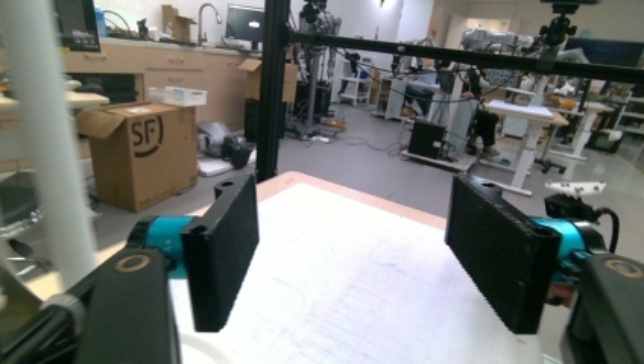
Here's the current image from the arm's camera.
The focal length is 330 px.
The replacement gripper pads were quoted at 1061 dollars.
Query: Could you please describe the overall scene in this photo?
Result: A two-jawed black gripper with teal parts is held open above a white-topped table in a lab or workshop. Behind it are a grey floor, cardboard boxes, a counter with a sink tap, and black metal framing. Further back are desks, equipment and someone seated.
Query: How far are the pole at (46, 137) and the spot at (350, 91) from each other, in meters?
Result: Around 5.63 meters
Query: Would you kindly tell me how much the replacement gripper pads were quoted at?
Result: The replacement gripper pads were quoted at 1061 dollars.
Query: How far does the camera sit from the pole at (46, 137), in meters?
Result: Around 0.16 meters
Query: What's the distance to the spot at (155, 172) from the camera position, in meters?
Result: Around 1.86 meters
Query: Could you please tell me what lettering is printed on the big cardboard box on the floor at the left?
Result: The letters "SF"
